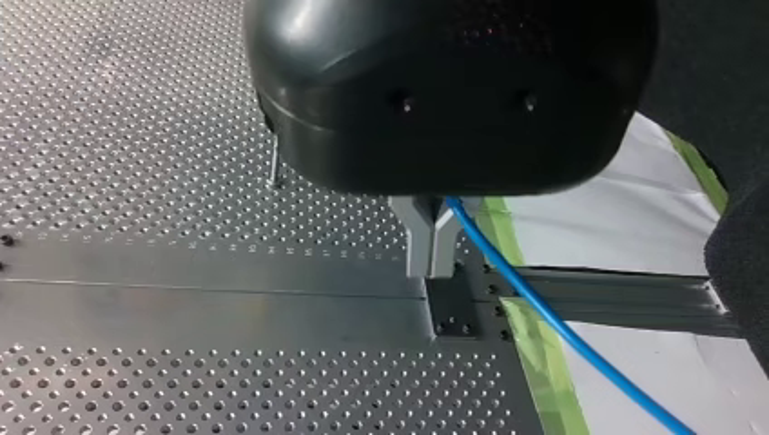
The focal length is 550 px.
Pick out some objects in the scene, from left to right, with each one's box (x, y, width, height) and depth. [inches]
1. black metal plate: [424, 266, 57, 71], 23.7 in
2. white paper sheet: [506, 116, 212, 160], 31.7 in
3. white paper sheet: [564, 323, 205, 112], 24.7 in

